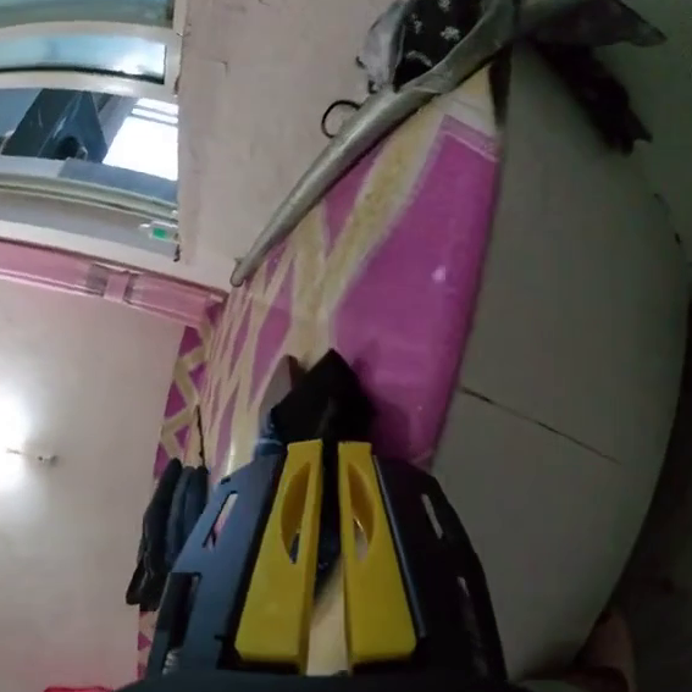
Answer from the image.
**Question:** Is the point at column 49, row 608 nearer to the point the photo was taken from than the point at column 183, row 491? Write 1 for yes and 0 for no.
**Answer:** 0

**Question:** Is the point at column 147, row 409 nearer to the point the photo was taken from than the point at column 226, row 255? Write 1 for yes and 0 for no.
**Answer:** 0

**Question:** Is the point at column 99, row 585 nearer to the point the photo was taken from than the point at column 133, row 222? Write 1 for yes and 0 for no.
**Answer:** 0

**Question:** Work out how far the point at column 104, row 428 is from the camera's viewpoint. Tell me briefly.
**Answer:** I'd say 1.9 m.

